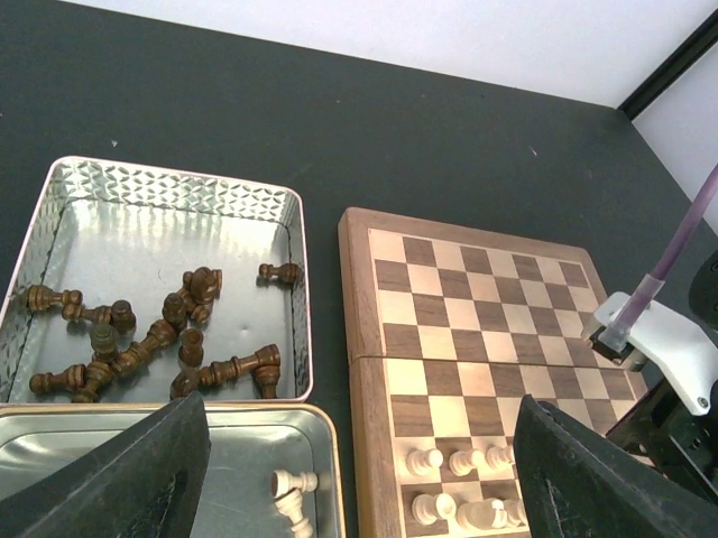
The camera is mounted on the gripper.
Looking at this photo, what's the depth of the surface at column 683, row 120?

about 77.0 centimetres

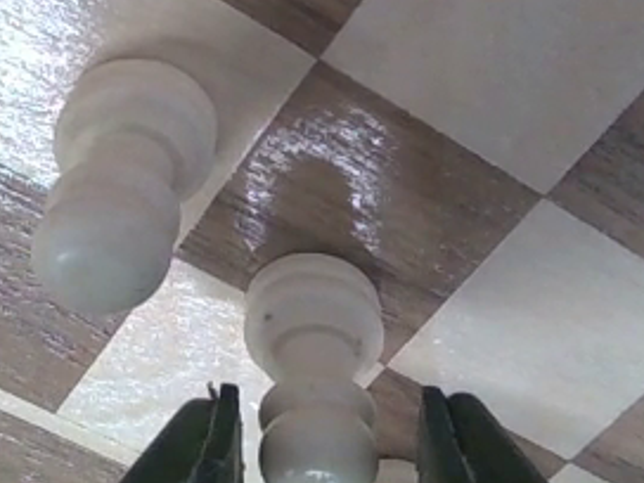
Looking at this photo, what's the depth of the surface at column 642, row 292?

about 11.3 centimetres

